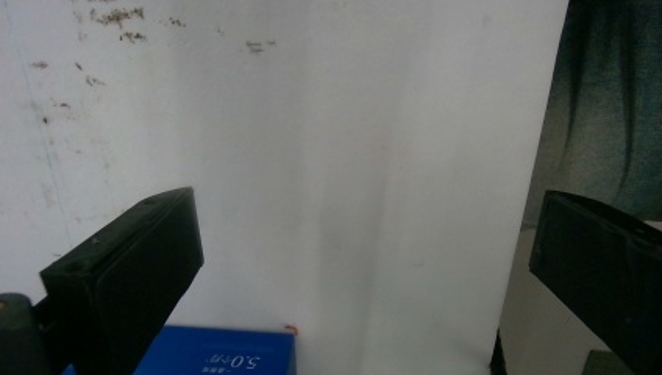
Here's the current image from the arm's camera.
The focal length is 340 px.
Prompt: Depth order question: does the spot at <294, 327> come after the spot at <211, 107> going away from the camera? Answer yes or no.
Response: Yes.

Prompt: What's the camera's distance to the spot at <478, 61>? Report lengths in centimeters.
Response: 18.0cm.

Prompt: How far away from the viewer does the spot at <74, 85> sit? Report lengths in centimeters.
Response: 19.5cm.

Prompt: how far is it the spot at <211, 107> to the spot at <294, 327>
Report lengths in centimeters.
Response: 15.8cm.

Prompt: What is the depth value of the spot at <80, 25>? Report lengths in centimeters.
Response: 18.4cm.

